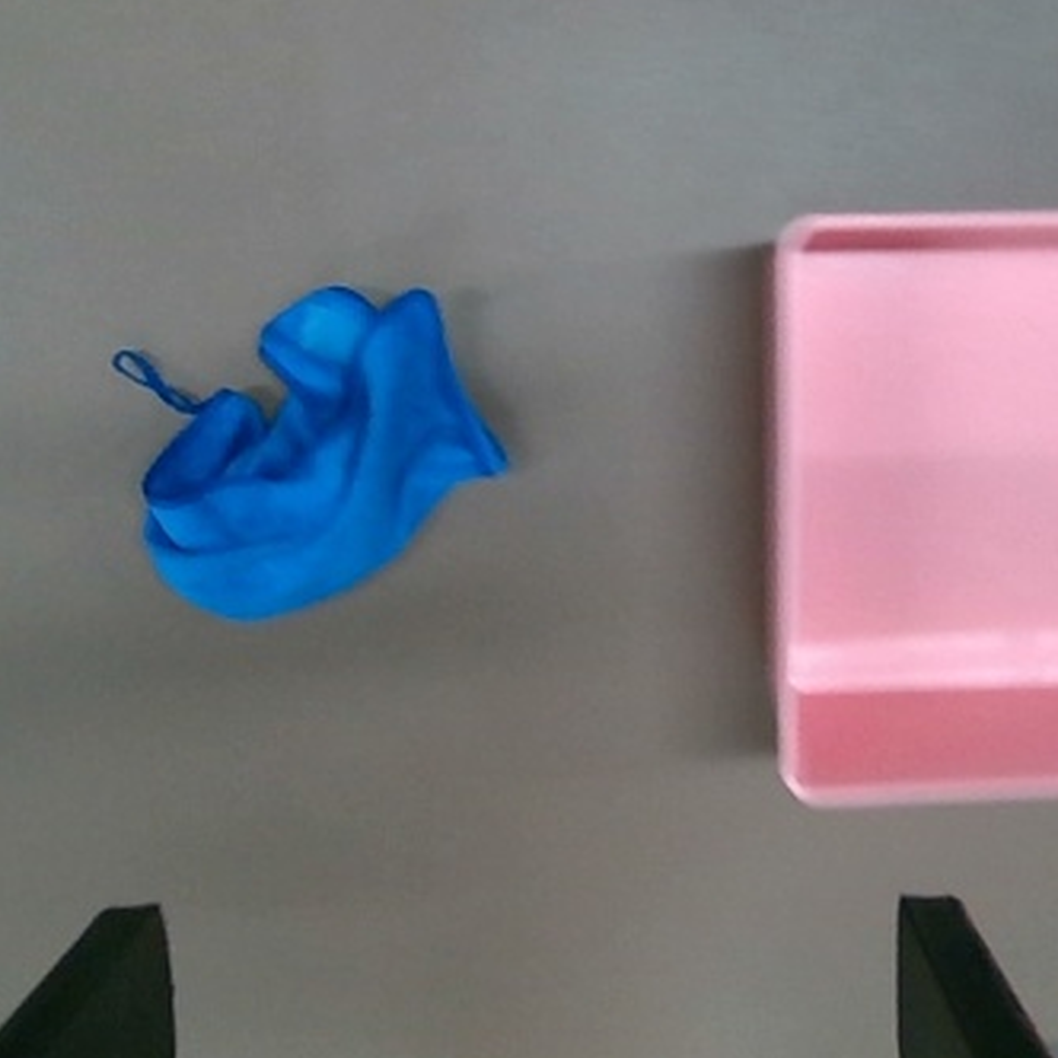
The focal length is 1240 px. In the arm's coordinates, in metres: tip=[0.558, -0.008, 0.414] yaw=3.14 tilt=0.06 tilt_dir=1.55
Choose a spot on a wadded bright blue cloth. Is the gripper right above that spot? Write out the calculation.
Wadded bright blue cloth: at (278, 508)
Spot straight below the gripper: (585, 440)
Offset right in the picture ~ -0.141 m
Offset up in the picture ~ -0.026 m
Picture right, in the arm's axes = (cos(yaw), sin(yaw)) = (cos(3.14), sin(3.14)) = (-1.000, 0.002)
Picture up, in the arm's axes = (-sin(yaw), cos(yaw)) = (-0.002, -1.000)
Move = offset right * picture right + offset up * picture up = -0.141 * (-1.000, 0.002) + (-0.026) * (-0.002, -1.000) = (0.141, 0.026) m
Target = tip + move = (0.558, -0.008) + (0.141, 0.026) = (0.699, 0.018) m
Distance to move = sqrt(0.141**2 + 0.026**2) = 0.143 m
Lined up (within 0.02 m)? 0.143 >= 0.02, so no
